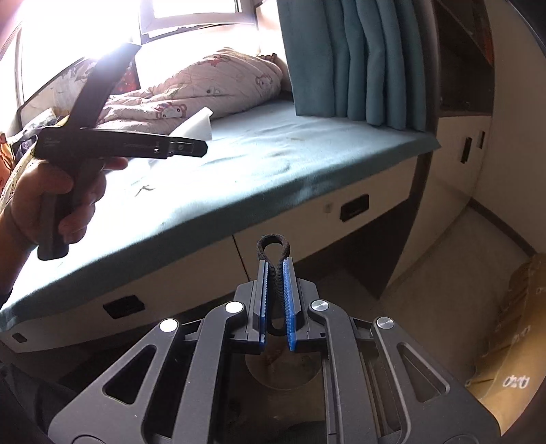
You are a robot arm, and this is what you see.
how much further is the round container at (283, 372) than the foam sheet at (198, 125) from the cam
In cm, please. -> Around 42.8 centimetres.
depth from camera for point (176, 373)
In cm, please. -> Around 5.2 centimetres.
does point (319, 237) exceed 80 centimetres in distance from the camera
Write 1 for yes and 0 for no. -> 0
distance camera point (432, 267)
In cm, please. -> Around 90.9 centimetres.
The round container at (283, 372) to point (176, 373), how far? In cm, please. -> Around 80.1 centimetres.
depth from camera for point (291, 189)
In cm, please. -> Around 25.8 centimetres.
